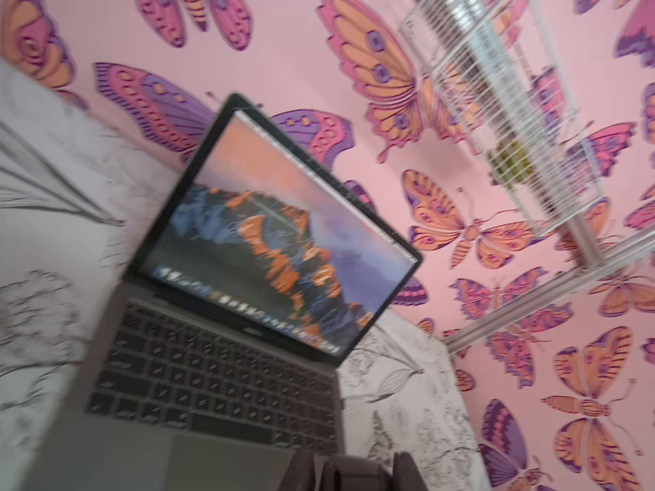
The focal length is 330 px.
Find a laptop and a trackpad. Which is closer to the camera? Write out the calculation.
Laptop: pixel (268, 270), depth ≈ 37.7 cm
Trackpad: pixel (222, 478), depth ≈ 30.3 cm
Depths: 30.3 < 37.7
Closer: trackpad
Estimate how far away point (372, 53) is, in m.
0.426
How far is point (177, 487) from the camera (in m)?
0.272
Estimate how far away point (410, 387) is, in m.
0.647
